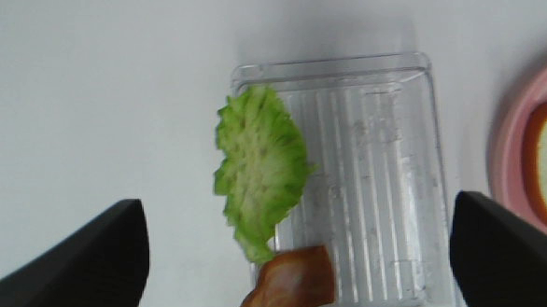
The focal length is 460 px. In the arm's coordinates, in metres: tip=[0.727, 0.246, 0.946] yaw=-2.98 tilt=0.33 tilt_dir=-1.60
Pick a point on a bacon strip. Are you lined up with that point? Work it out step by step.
Bacon strip: pixel (295, 283)
Where the gripper would land: (272, 140)
Error right in the picture ≈ 0.018 m
Error up in the picture ≈ -0.105 m
Picture right, in the arm's axes = (cos(yaw), sin(yaw)) = (cos(-2.98), sin(-2.98)) = (-0.987, -0.161)
Picture up, in the arm's axes = (-sin(yaw), cos(yaw)) = (0.161, -0.987)
Move = error right · picture right + error up · picture up = 0.018 · (-0.987, -0.161) + (-0.105) · (0.161, -0.987) = (-0.035, 0.101) m
New position = tip + move = (0.727, 0.246) + (-0.035, 0.101) = (0.692, 0.347) m
Length of the move = √((-0.035)² + 0.101²) = 0.107 m
Lined up (within 0.02 m)? 0.107 ≥ 0.02, so no
